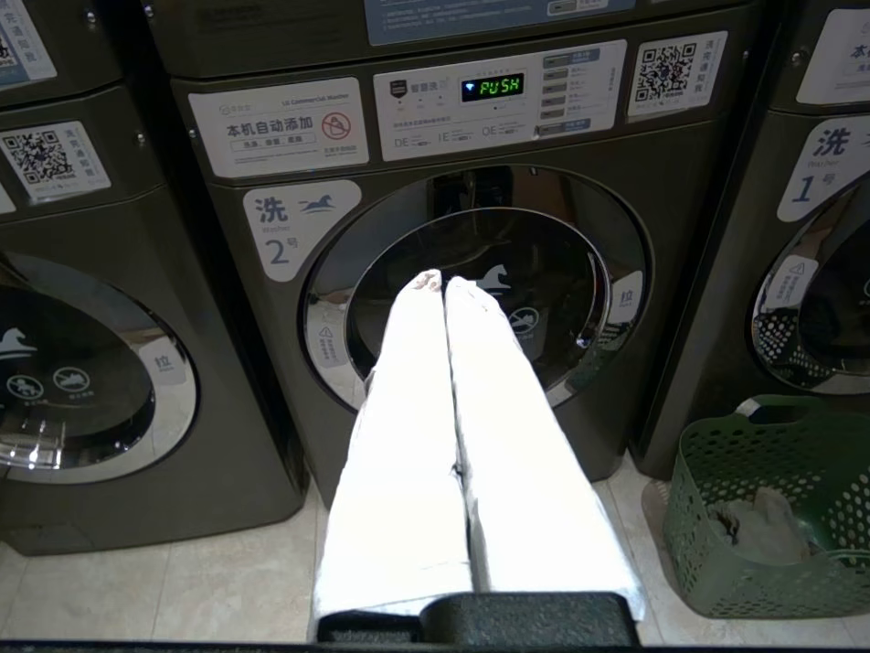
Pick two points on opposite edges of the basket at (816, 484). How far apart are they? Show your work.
Physical size ~ 41.2 cm
Edges: (816, 399), (816, 617)
Size in the image = 617 - 399 = 218 px
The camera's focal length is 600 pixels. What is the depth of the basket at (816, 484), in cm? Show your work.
Distance from the camera = focal length * physical size / size in the image = 600 * 41.2 / 218 = 113.4 cm
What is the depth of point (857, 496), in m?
1.147
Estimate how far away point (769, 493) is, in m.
1.195
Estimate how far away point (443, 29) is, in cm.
63.3
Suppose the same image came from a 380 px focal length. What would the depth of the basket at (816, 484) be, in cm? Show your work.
Distance from the camera = focal length * physical size / size in the image = 380 * 41.2 / 218 = 71.8 cm
